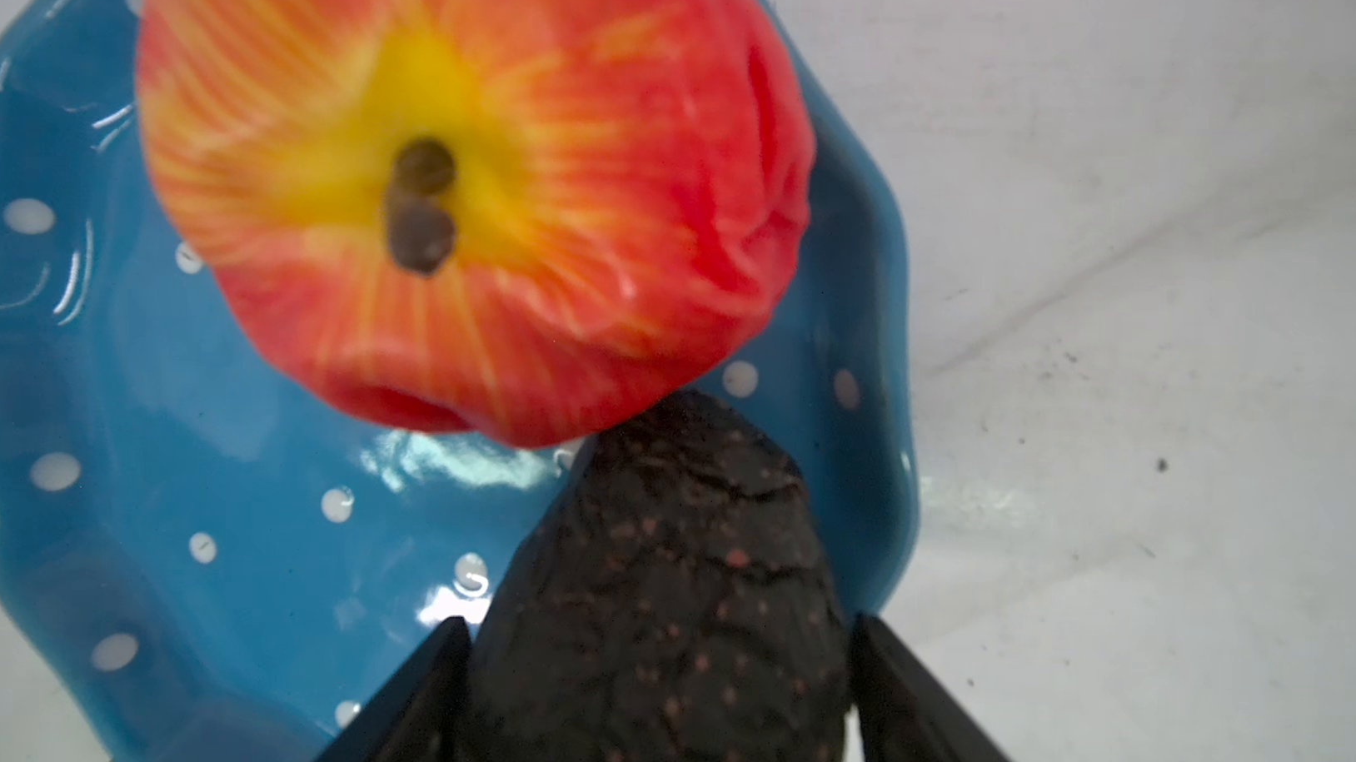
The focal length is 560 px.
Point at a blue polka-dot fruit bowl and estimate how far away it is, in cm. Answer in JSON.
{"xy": [231, 544], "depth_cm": 12.8}
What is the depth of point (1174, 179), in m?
0.103
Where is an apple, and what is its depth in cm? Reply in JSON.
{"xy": [476, 131], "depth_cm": 4.4}
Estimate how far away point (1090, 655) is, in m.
0.116
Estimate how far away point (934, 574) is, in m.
0.118
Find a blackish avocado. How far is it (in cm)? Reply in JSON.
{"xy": [654, 714], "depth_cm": 6.3}
